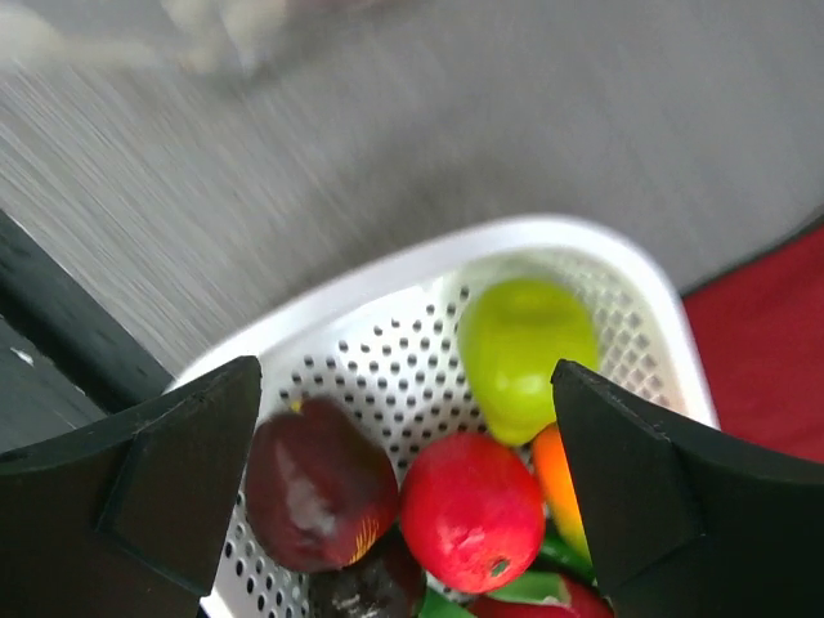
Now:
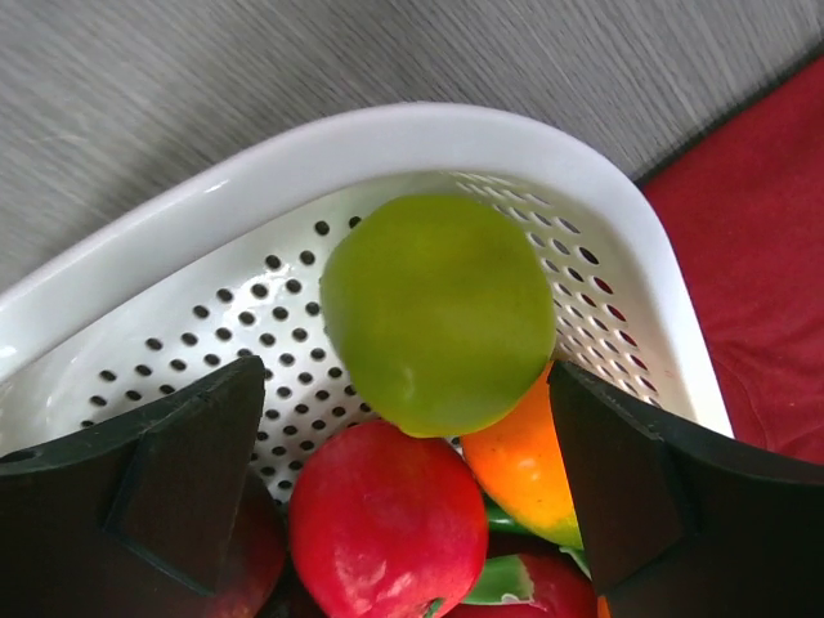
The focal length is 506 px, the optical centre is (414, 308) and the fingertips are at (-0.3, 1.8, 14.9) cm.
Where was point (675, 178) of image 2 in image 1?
[696, 304]
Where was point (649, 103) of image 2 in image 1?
[677, 253]
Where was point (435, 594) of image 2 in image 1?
[502, 554]
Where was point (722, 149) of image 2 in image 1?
[730, 288]
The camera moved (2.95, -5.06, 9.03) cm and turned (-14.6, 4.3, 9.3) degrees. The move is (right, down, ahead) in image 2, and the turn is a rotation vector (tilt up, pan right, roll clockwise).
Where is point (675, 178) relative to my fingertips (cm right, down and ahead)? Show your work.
In image 1: (696, 304)
Lens distortion: small
Without the rotation = (696, 304) rotated by (14.6, -4.3, -9.3) degrees = (645, 131)
Parallax in y = 131 - 178 = -47 px
Pixels from centre = 131 - 308 = -177 px
Depth = (focal length * move down - pixels from centre * move ahead) / parallax = (506 * (-5.06) - (-177) * 9.03) / (-47) = (-2560.36 - (-1598.31)) / (-47) = -962.05 / (-47) = 20.5 cm
Right of the camera ~ 10.8 cm
Down from the camera ~ -5.3 cm
From the fingertips = (right, down, depth) - fingertips = (10.8, -5.3, 20.5) - (-0.3, 1.8, 14.9) = (11.1, -7.1, 5.6) cm
Would the fingertips close on that exact spot? no
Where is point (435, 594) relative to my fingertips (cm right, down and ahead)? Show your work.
In image 1: (502, 554)
Lens distortion: small
Without the rotation = (502, 554) rotated by (14.6, -4.3, -9.3) degrees = (483, 395)
Parallax in y = 395 - 594 = -199 px
Pixels from centre = 395 - 308 = 87 px
Depth = (focal length * move down - pixels from centre * move ahead) / parallax = (506 * (-5.06) - 87 * 9.03) / (-199) = (-2560.36 - 785.61) / (-199) = -3345.97 / (-199) = 16.8 cm
Right of the camera = (x - centre x) * depth / focal length = (435 - 414) * 16.8 / 506 = 0.7 cm
Down from the camera = (y - centre y) * depth / focal length = (594 - 308) * 16.8 / 506 = 9.5 cm
From the fingertips = (right, down, depth) - fingertips = (0.7, 9.5, 16.8) - (-0.3, 1.8, 14.9) = (1.0, 7.7, 1.9) cm
Would the fingertips close on that exact spot? no
